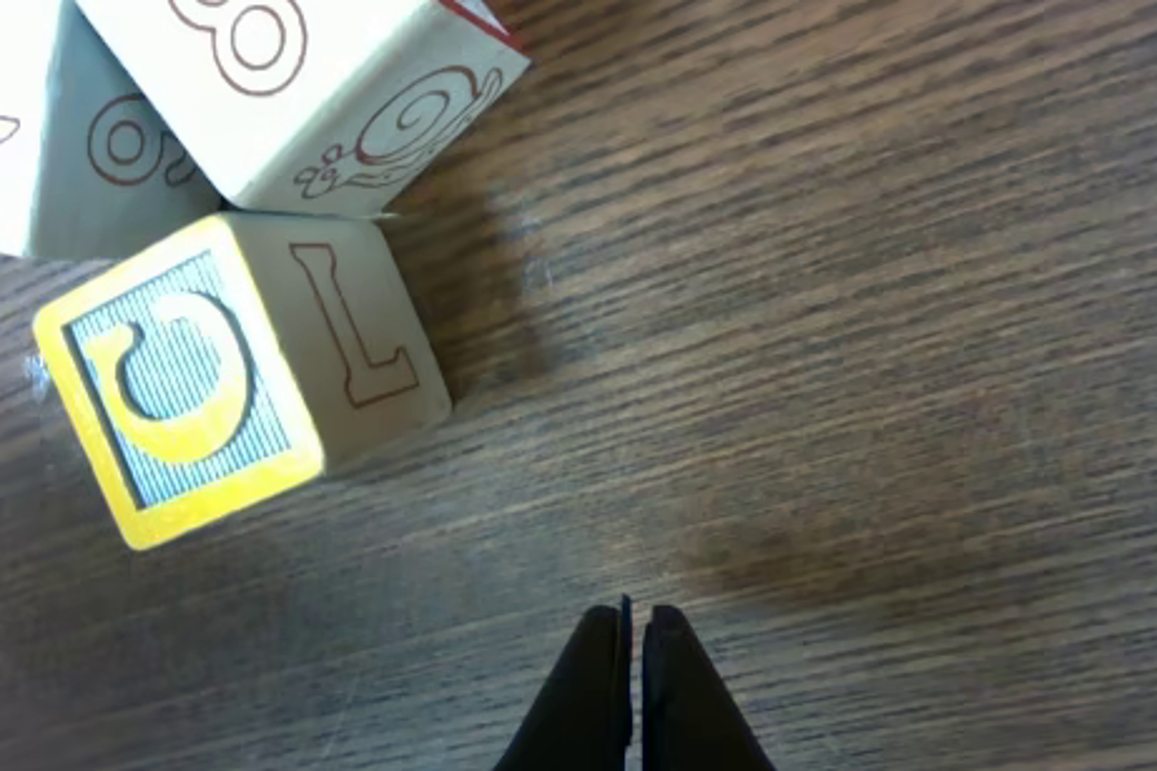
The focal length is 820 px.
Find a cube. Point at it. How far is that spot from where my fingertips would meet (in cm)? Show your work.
Where the fingertips would meet: pixel (632, 644), depth ≈ 9.5 cm
Cube: pixel (237, 350), depth ≈ 8.4 cm
Ahead = object depth - fingertip depth = 8.4 - 9.5 = -1.1 cm
Right of the fingertips ≈ -4.1 cm
Down from the fingertips ≈ -3.4 cm
Straight-line distance = √(ahead² + right² + down²) = √((-1.1)² + (-4.1)² + (-3.4)²) = 5.4 cm
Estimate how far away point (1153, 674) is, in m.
0.10
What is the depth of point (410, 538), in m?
0.12
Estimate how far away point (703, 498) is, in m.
0.11
